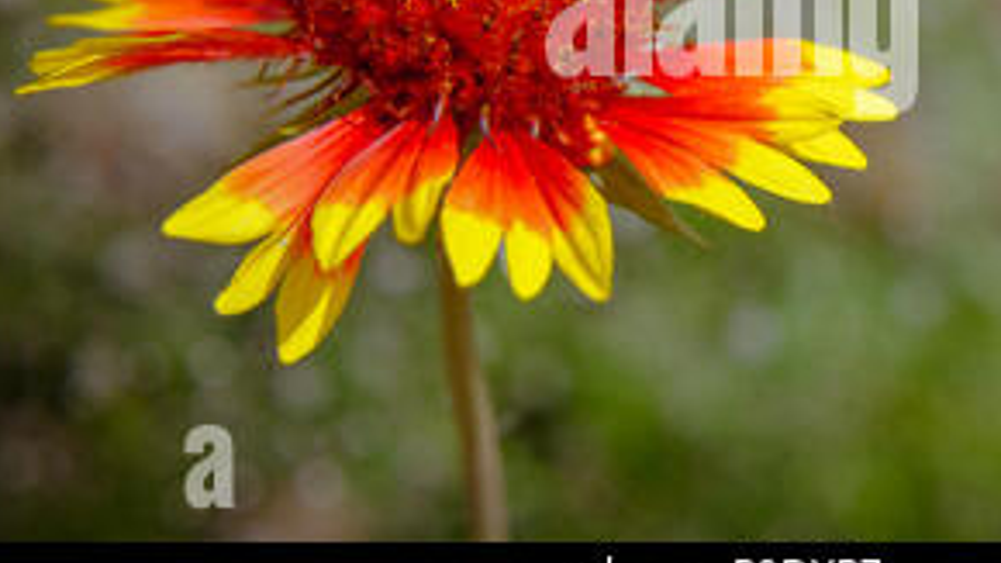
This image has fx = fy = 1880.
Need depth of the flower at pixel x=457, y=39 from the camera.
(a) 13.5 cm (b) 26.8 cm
(a)
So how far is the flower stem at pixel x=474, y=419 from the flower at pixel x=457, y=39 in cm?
2.7 cm
